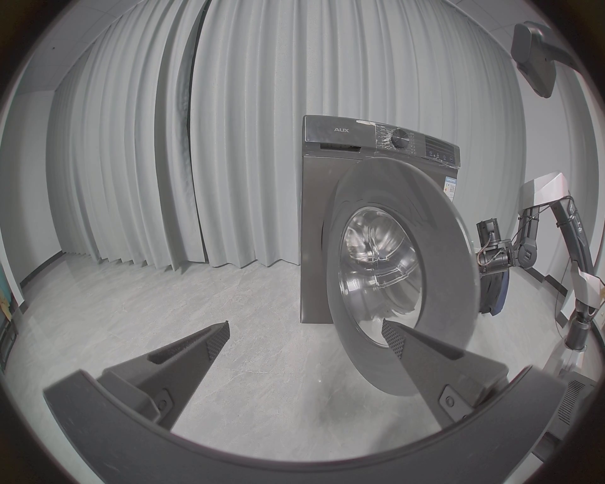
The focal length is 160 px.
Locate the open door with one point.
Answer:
[440, 253]

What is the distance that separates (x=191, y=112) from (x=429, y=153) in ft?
3.985

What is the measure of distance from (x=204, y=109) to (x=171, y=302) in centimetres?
118.7

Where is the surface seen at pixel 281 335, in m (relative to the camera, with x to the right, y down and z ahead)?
(-0.092, 0.422, 0.679)

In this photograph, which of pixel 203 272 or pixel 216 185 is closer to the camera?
pixel 216 185

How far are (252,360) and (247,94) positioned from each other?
4.479ft

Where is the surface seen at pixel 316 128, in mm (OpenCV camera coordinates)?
(41, -316, 402)

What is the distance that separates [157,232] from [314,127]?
1.196 metres

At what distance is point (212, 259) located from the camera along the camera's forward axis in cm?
112.0

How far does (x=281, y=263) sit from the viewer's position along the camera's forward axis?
1.256 meters

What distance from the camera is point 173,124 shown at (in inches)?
27.33

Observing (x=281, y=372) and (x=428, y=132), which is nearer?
(x=281, y=372)

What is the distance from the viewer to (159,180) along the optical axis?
2.591 feet

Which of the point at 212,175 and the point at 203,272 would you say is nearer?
the point at 212,175

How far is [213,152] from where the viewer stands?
0.874m

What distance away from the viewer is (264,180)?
3.134 ft

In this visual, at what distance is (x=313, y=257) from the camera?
57.2cm

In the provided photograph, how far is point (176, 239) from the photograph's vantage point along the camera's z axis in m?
1.032
